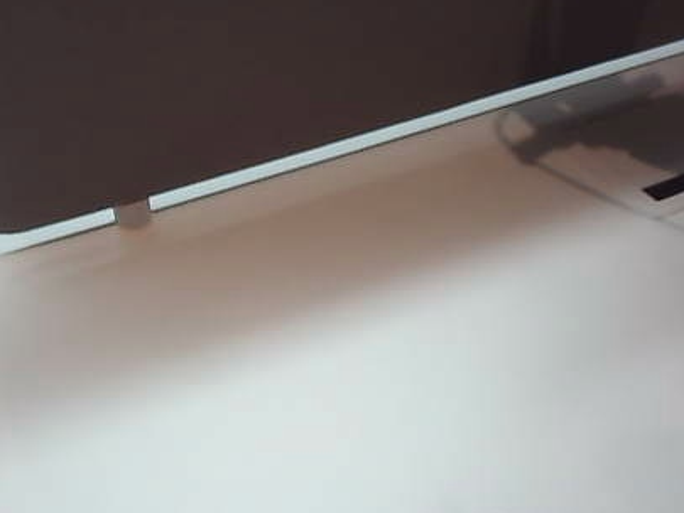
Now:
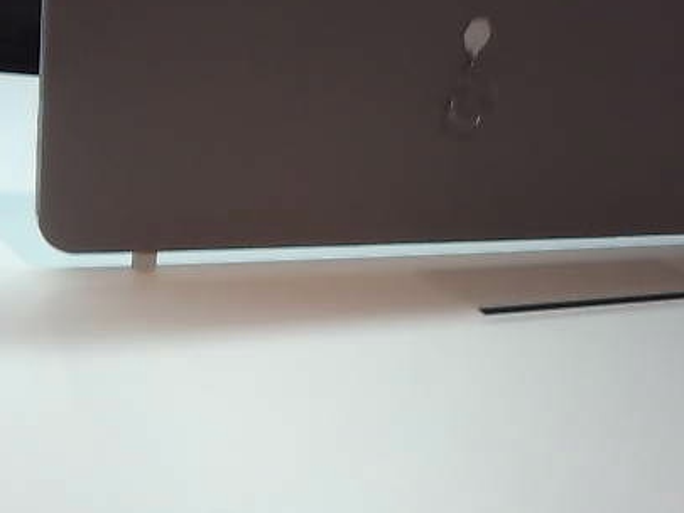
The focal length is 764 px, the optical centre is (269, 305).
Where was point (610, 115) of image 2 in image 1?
out of view
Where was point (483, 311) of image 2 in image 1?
[651, 193]
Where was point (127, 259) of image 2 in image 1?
[107, 215]
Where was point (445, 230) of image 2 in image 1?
[574, 56]
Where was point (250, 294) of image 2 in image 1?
[297, 239]
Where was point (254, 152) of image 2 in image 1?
[268, 18]
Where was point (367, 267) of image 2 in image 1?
[461, 140]
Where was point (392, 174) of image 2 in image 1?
out of view
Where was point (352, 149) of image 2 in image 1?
out of view
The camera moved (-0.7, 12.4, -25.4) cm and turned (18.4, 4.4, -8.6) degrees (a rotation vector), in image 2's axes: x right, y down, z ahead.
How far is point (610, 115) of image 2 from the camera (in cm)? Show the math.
Match in image 1: out of view, so can't triangulate
Estimated depth ≈ 88.2 cm
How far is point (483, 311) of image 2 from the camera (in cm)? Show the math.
Match in image 1: (651, 193)
Lens distortion: small
Without the rotation = (651, 193) rotated by (-18.4, -4.4, 8.6) degrees = (579, 493)
Parallax in y = 493 - 311 = 182 px
Pixels from centre = 493 - 305 = 188 px
Depth = (focal length * move down - pixels from centre * move ahead) / parallax = (764 * 12.4 - 188 * (-25.4)) / 182 = (9473.6 - (-4775.2)) / 182 = 14248.8 / 182 = 78.3 cm
